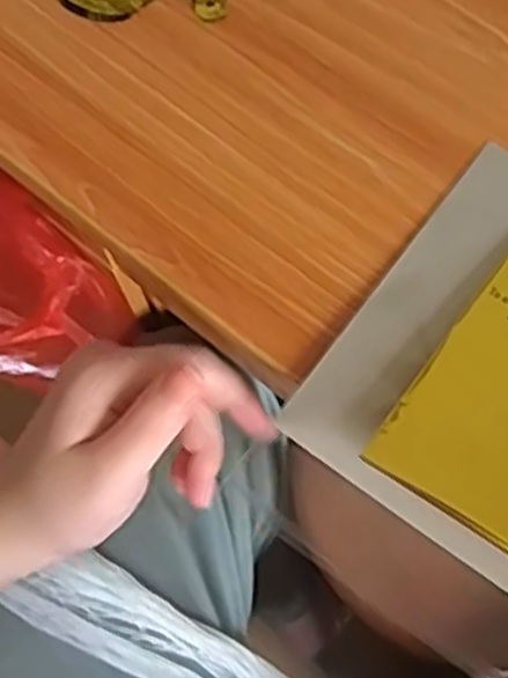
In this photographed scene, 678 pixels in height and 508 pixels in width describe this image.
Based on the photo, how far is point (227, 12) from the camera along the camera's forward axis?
0.421 metres

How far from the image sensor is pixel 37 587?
51.7 cm

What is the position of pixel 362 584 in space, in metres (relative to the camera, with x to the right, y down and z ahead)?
(0.079, 0.175, 0.630)

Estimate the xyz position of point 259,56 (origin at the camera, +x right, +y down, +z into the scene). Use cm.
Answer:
(0.3, -13.2, 40.7)

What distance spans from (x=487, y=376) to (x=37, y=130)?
22.9cm

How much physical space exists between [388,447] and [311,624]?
0.718 metres

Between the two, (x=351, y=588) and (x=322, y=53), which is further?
(x=351, y=588)

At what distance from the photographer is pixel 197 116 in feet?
1.320

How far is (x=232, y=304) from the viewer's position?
366mm

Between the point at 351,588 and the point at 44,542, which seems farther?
the point at 351,588

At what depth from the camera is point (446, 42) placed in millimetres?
404

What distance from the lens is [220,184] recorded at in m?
0.388

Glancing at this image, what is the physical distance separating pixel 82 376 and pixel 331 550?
13.43 inches

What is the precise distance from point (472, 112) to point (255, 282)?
0.421ft

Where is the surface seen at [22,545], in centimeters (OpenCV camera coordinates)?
(-9.3, 8.3, 37.5)

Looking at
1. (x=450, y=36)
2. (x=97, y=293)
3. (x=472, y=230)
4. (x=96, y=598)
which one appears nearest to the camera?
(x=472, y=230)

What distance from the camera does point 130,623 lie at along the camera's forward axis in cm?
52.3

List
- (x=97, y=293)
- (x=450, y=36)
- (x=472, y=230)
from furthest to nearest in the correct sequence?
(x=97, y=293) > (x=450, y=36) > (x=472, y=230)

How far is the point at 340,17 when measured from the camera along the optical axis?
0.414 meters

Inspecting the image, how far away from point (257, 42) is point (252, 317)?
140mm

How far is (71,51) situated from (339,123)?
133 millimetres

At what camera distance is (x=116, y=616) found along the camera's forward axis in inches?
20.51

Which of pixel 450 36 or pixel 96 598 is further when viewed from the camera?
pixel 96 598
